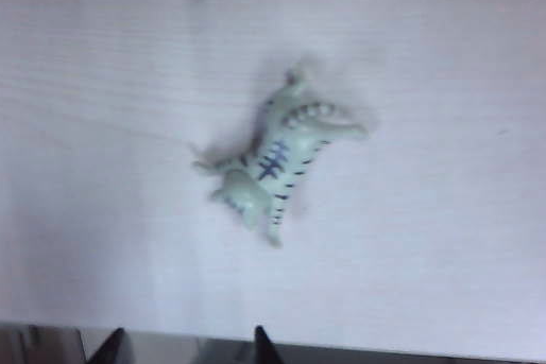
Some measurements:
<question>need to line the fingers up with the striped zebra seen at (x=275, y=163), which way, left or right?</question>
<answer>right</answer>
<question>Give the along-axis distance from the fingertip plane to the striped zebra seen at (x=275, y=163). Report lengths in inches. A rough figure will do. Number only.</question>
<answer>3</answer>
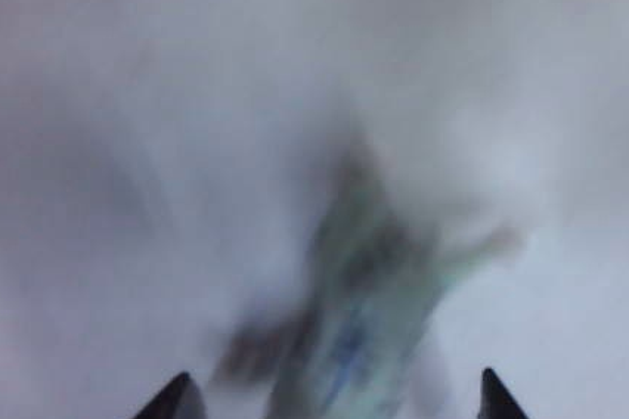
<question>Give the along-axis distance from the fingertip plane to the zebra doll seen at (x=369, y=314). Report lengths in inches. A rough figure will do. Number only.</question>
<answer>1</answer>
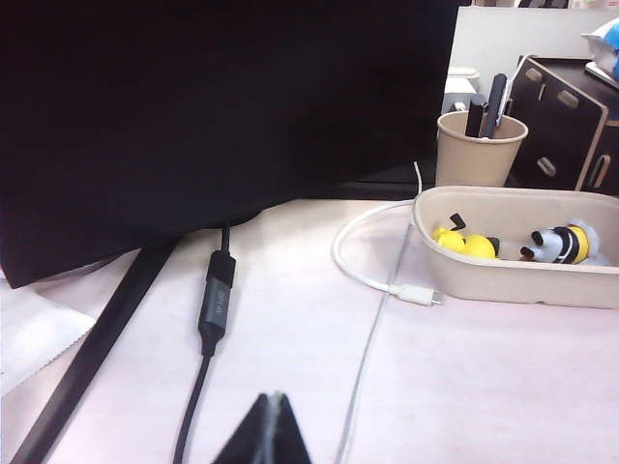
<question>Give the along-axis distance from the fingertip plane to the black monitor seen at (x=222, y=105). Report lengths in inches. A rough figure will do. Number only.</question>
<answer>9</answer>
